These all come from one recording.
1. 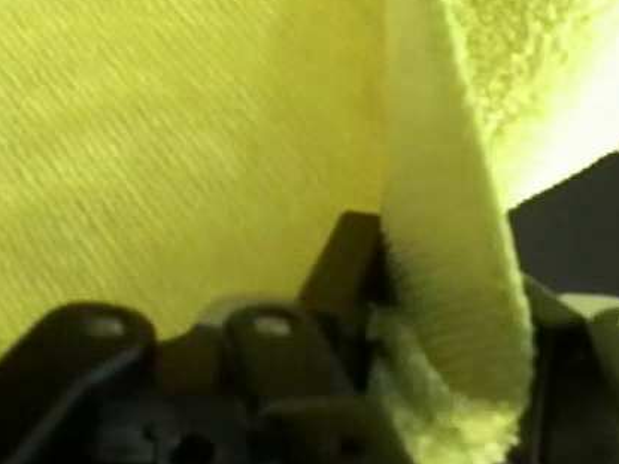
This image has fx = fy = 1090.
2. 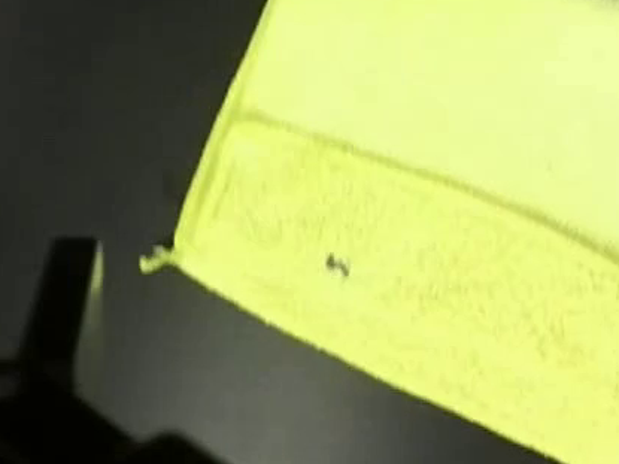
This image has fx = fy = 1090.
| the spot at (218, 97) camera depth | 35.2 centimeters |
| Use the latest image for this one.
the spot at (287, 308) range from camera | 37.6 centimeters |
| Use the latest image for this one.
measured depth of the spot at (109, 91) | 35.4 centimeters |
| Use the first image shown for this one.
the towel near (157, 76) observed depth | 19.2 centimeters |
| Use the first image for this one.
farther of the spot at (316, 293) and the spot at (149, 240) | The spot at (149, 240) |
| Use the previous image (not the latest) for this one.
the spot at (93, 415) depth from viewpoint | 11.2 centimeters |
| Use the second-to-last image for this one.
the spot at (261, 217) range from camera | 19.5 centimeters |
